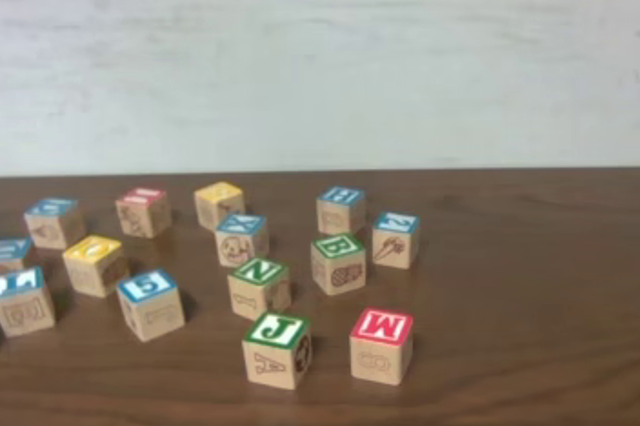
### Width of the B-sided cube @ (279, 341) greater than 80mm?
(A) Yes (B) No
(B)

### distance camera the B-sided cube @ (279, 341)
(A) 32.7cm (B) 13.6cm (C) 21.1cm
(A)

